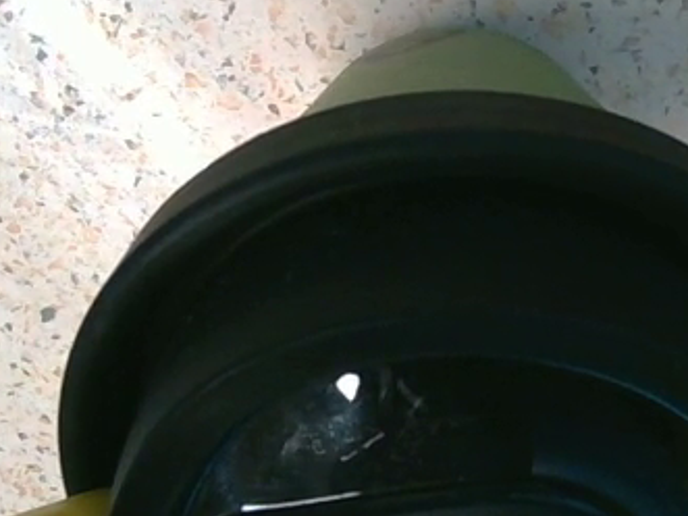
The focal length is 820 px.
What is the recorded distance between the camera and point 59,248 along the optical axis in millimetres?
208

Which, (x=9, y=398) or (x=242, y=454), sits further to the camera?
(x=9, y=398)

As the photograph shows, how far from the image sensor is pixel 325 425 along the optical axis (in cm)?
7.5

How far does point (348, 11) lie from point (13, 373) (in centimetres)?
13.1

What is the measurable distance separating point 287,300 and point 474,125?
0.022 m

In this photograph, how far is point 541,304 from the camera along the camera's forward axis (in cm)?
6.3

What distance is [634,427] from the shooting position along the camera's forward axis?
71 mm

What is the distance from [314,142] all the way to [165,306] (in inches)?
0.89

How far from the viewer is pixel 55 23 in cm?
18.3

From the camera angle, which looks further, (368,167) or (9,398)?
(9,398)

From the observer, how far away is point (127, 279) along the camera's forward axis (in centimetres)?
8.0

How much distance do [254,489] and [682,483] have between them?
39 millimetres

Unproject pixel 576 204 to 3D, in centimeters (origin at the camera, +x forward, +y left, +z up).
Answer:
(7.3, -2.1, 0.5)

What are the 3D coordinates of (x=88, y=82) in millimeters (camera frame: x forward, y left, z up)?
(188, 56, 39)

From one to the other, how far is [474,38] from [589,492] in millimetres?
112

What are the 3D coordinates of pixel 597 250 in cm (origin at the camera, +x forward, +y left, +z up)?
(6.9, -2.2, 0.1)

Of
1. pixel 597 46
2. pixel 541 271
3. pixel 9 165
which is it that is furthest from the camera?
pixel 9 165

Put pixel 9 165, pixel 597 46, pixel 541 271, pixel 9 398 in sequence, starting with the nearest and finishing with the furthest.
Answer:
pixel 541 271
pixel 597 46
pixel 9 165
pixel 9 398

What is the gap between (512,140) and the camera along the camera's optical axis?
0.230 feet

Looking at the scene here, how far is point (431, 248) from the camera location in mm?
68

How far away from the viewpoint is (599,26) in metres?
0.170

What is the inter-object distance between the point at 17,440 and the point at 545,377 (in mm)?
201

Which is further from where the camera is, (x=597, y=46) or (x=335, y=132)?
(x=597, y=46)
